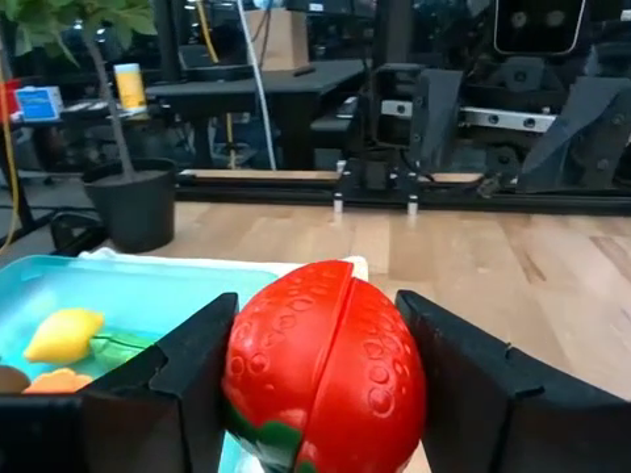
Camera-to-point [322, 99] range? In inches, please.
approximately 36.8 inches
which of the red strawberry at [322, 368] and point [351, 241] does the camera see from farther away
point [351, 241]
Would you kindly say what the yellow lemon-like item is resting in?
The light blue tray.
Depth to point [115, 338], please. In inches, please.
approximately 12.7 inches
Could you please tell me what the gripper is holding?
A red toy strawberry.
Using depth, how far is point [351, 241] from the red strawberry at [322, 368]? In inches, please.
approximately 18.8 inches
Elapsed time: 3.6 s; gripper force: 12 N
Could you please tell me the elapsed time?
The elapsed time is 3.6 s.
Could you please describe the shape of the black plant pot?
The plant pot is roughly cylindrical, with a round rim.
